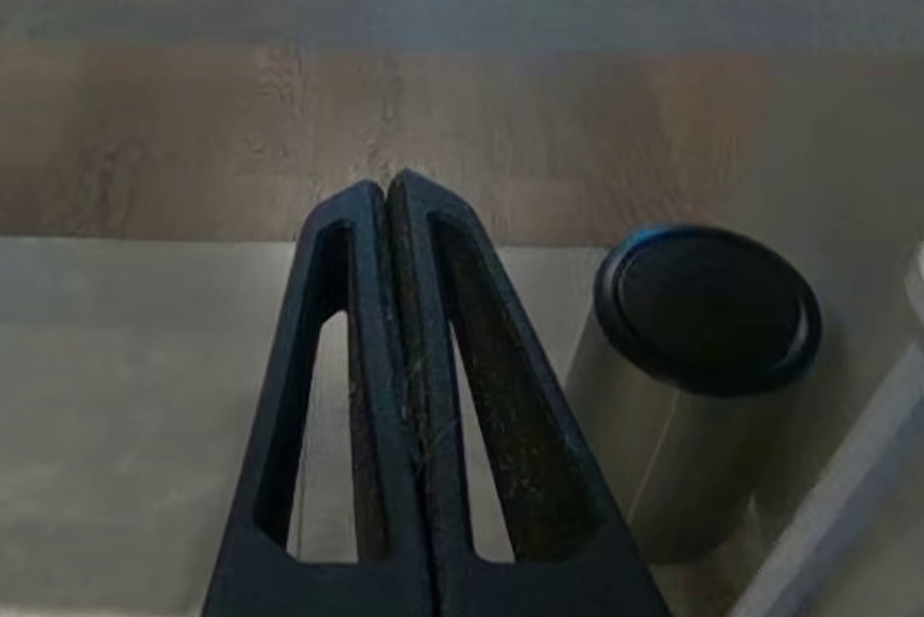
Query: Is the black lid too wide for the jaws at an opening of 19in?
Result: no
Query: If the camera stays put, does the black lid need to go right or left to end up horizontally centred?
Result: left
